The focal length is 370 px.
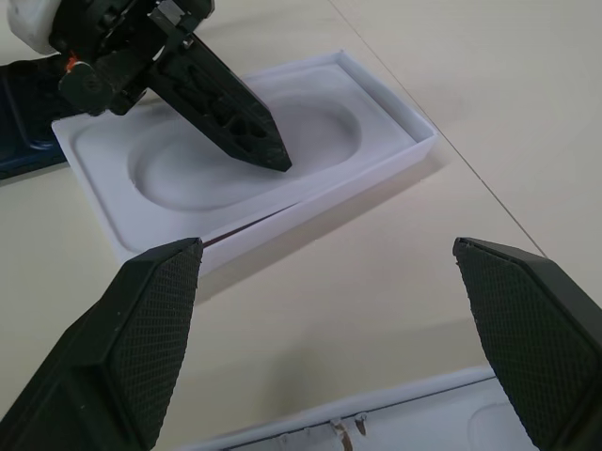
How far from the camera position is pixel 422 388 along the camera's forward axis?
143 millimetres

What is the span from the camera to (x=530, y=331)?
0.070m

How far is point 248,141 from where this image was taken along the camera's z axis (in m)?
0.180

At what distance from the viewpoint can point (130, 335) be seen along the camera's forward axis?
6.3 centimetres

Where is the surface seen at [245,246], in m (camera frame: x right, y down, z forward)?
(-0.023, 0.010, 0.173)

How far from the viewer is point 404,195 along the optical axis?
0.677 ft

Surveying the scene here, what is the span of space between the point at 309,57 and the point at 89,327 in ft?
0.770

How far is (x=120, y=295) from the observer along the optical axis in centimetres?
6.8

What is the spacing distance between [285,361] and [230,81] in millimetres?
124

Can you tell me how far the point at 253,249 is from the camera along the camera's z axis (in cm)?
17.6

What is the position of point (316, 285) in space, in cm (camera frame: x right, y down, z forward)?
(1.0, 2.8, 17.0)

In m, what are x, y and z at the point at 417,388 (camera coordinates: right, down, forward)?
(0.048, 0.064, 0.144)

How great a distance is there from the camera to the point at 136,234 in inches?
6.48

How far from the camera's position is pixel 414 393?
0.142m

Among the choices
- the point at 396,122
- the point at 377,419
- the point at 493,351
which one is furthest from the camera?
the point at 396,122

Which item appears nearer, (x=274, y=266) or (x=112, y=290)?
(x=112, y=290)

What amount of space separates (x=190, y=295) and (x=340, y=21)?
0.290 m

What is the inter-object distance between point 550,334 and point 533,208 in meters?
0.178

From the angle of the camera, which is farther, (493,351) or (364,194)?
(364,194)

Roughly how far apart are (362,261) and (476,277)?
91 millimetres

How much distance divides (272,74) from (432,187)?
125mm

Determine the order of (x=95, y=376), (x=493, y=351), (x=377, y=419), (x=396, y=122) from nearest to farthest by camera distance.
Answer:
(x=95, y=376), (x=493, y=351), (x=377, y=419), (x=396, y=122)

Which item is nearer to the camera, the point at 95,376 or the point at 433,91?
the point at 95,376
